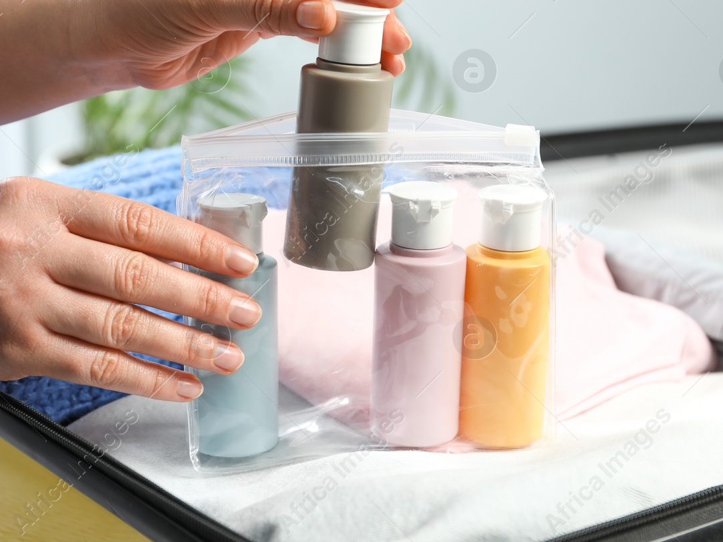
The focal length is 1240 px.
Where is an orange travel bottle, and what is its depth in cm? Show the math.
Location: (506, 321)
Endpoints: (500, 447), (512, 185)
Apparent size = √((512 - 500)² + (447 - 185)²) = 262 px
True size ≈ 11.4 cm
Depth = focal length · true size / apparent size = 1240 · 11.4 / 262 = 54.0 cm
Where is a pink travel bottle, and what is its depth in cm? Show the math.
Location: (418, 319)
Endpoints: (414, 445), (422, 181)
Apparent size = √((422 - 414)² + (445 - 181)²) = 264 px
True size ≈ 11.4 cm
Depth = focal length · true size / apparent size = 1240 · 11.4 / 264 = 53.5 cm
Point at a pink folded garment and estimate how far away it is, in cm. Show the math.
Location: (584, 328)
Endpoints: (280, 318), (706, 337)
Apparent size = √((706 - 280)² + (337 - 318)²) = 426 px
True size ≈ 20.9 cm
Depth = focal length · true size / apparent size = 1240 · 20.9 / 426 = 60.8 cm
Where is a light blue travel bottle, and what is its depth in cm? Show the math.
Location: (258, 376)
Endpoints: (240, 455), (243, 195)
Apparent size = √((243 - 240)² + (455 - 195)²) = 260 px
True size ≈ 11.4 cm
Depth = focal length · true size / apparent size = 1240 · 11.4 / 260 = 54.4 cm
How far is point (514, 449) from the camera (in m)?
0.552
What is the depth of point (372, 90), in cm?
52.2
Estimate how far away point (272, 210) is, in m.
0.544
